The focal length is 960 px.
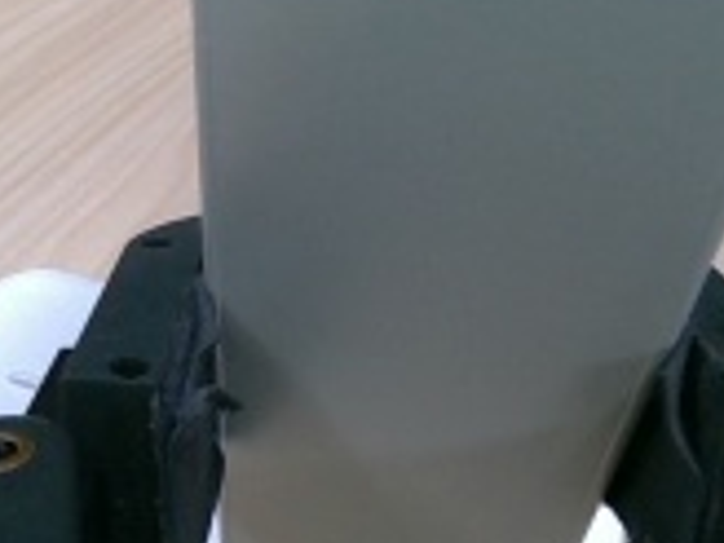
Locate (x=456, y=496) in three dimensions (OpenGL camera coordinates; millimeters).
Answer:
(9, -23, -98)

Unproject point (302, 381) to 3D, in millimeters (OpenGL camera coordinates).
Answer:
(-6, -10, -91)

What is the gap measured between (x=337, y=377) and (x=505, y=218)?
0.025 meters

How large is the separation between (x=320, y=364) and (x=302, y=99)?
2.8 centimetres

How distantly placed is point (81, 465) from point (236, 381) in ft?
0.073

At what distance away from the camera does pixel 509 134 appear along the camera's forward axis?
0.230 feet

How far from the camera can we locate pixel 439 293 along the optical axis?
0.081 meters

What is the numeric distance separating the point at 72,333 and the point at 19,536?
20.9 cm

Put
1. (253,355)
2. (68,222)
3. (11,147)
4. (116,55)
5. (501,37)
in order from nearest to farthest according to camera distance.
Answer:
(501,37) → (253,355) → (68,222) → (11,147) → (116,55)

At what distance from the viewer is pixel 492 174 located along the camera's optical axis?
0.238 ft

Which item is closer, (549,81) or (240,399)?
(549,81)

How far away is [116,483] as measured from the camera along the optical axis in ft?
0.244

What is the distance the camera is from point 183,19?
0.383 meters

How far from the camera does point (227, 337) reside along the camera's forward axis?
89 millimetres

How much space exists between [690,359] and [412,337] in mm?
24

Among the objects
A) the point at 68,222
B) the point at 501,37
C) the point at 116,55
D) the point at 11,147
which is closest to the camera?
the point at 501,37

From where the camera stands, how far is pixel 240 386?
0.093 m

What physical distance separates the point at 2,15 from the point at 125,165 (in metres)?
0.113

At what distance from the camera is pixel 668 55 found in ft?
0.210

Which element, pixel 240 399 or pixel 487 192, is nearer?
pixel 487 192

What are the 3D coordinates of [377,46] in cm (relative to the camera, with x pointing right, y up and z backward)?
(0.1, 1.6, -6.7)

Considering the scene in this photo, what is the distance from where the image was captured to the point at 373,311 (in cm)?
8.4

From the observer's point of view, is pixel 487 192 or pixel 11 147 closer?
pixel 487 192
